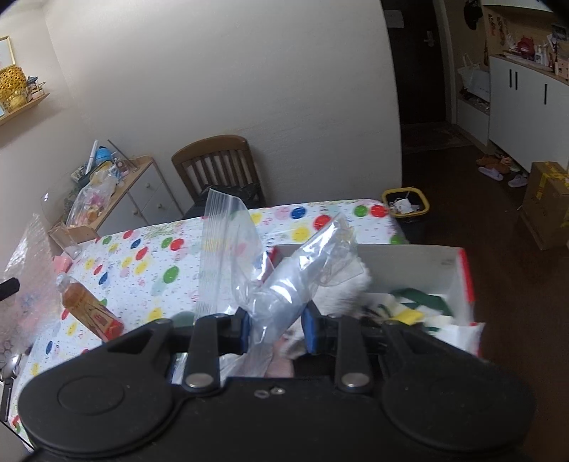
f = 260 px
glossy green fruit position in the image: not in this picture
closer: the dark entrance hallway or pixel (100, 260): pixel (100, 260)
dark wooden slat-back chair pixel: (217, 164)
